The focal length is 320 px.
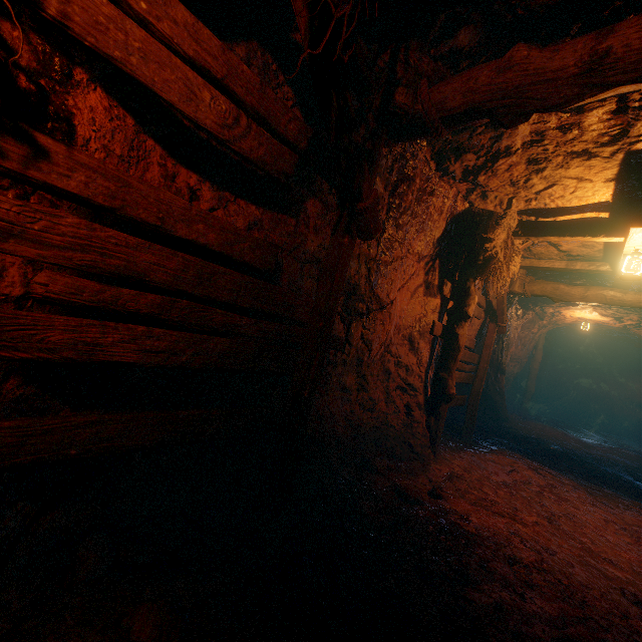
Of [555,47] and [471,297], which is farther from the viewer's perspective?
[471,297]

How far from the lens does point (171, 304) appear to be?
6.57 feet

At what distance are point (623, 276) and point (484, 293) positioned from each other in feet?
9.38

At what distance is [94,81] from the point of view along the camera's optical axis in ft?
5.46

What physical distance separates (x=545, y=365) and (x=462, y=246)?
15.1 m

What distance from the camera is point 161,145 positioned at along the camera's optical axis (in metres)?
2.08

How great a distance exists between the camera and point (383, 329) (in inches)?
174

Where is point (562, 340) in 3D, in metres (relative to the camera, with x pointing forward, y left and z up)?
(18.09, -13.60, -1.10)

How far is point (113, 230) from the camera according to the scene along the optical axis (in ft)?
5.60

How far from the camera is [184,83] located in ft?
5.96

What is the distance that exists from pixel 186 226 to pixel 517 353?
15124 mm

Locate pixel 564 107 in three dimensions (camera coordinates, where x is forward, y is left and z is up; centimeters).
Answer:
(215, -163, 143)

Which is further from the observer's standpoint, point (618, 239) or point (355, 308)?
point (618, 239)

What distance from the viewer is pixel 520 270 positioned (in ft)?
24.0

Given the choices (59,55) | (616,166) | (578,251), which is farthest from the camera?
(578,251)

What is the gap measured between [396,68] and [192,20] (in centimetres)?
150

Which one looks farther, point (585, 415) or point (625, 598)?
point (585, 415)

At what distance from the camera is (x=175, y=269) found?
1.98 metres

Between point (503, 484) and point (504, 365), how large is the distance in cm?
710

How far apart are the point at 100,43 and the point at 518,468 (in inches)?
305

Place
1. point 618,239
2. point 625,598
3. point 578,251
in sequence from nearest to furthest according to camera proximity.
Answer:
point 625,598 < point 618,239 < point 578,251

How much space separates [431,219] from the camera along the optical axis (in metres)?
5.07

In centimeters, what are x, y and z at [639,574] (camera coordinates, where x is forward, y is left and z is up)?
(354, -351, -279)
